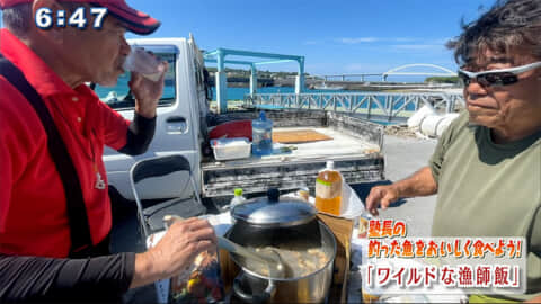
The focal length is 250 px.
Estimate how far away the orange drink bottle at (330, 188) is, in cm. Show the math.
Endpoints: (330, 160), (327, 214)
Real span ≈ 32.0 cm
Span in the image = sqrt((330 - 327)^2 + (214 - 160)^2) = 54 px
Distance from the camera = focal length * real span / span in the image = 250 * 32.0 / 54 = 148.1 cm
